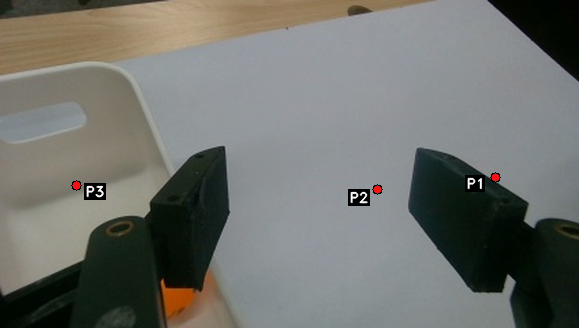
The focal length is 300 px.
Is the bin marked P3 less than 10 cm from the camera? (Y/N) N
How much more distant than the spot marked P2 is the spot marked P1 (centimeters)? 4.2 cm
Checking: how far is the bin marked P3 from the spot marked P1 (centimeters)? 38.2 cm
